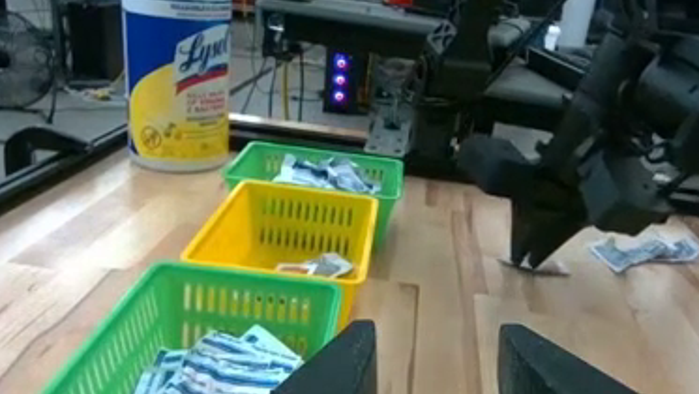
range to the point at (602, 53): 0.426 metres
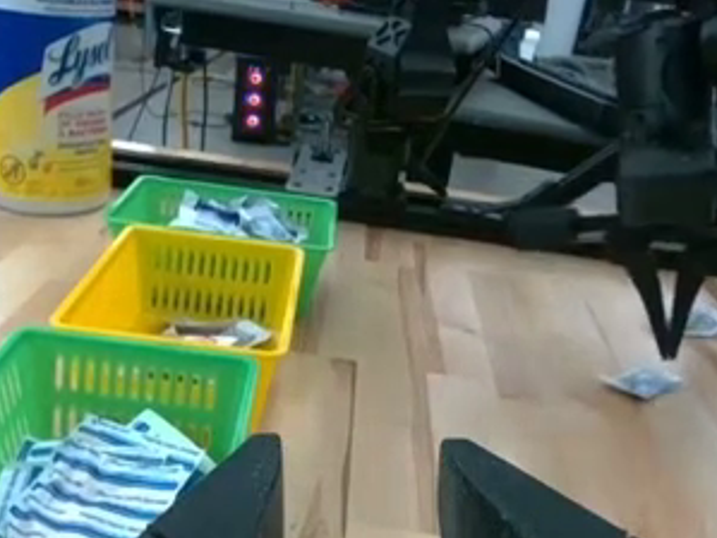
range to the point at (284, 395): 0.452 metres
